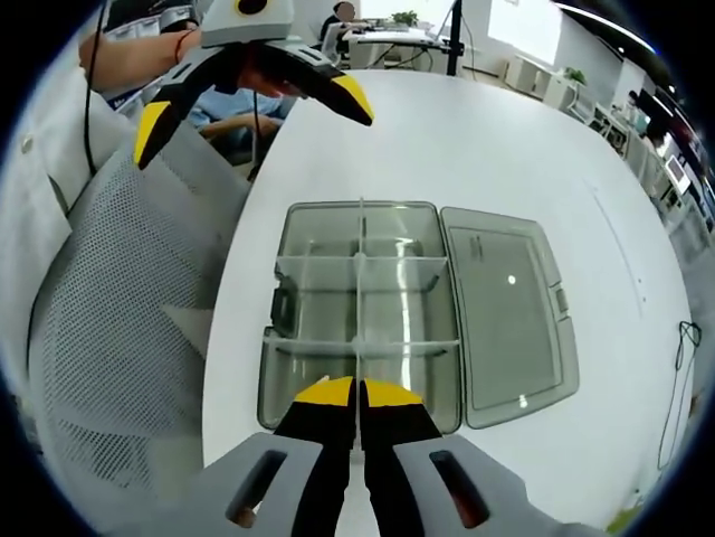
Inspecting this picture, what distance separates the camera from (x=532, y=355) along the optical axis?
0.14 meters

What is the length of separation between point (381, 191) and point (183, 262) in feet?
0.73

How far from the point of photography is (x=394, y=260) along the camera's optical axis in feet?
0.48

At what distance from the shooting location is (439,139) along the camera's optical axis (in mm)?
292

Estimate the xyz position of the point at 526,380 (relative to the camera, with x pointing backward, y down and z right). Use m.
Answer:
(-0.126, 0.077, 0.122)

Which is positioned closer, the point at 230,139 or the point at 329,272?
the point at 329,272

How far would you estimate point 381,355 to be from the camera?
164 mm

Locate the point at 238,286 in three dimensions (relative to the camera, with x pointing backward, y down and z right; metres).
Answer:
(-0.196, 0.012, -0.109)

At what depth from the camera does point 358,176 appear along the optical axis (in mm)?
255

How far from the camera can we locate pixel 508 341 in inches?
5.56

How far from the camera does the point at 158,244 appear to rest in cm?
17.0

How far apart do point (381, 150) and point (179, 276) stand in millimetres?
281

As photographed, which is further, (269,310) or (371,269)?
(269,310)

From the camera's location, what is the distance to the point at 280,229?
0.733ft

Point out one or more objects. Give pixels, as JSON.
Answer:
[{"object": "short clear plastic divider", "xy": [360, 363]}]

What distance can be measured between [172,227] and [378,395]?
0.24 metres

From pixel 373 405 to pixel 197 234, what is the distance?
0.24m

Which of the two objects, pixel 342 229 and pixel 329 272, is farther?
pixel 342 229
